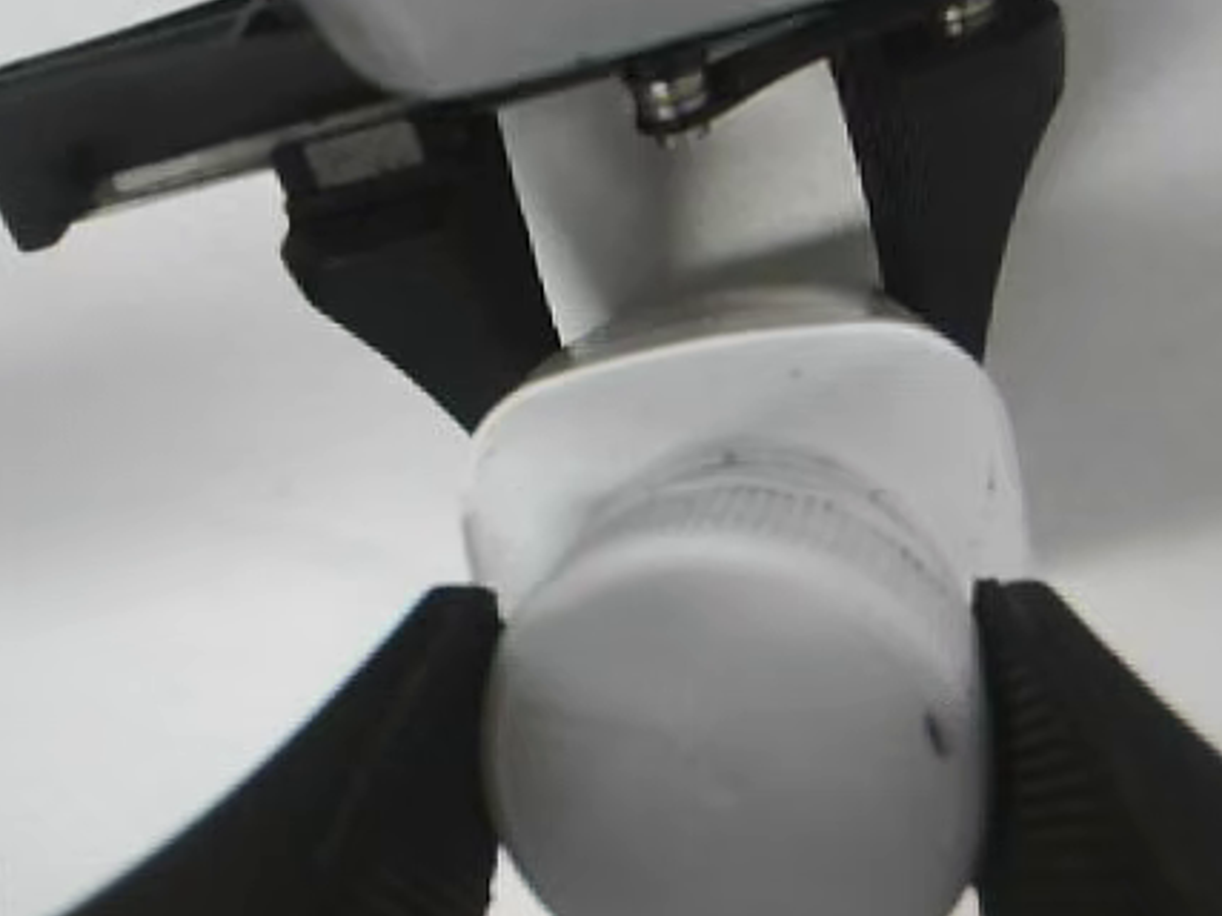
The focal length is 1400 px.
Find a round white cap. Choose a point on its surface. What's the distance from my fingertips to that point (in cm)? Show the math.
Where the fingertips would meet: pixel (739, 685), depth ≈ 12.1 cm
Round white cap: pixel (731, 802), depth ≈ 9.6 cm
Ahead = object depth - fingertip depth = 9.6 - 12.1 = -2.5 cm
Right of the fingertips ≈ 0.0 cm
Down from the fingertips ≈ 0.3 cm
Distance = √(ahead² + right² + down²) = √((-2.5)² + 0.0² + 0.3²) = 2.5 cm
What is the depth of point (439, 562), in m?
0.249
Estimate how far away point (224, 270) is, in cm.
24.4
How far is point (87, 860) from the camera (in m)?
0.270
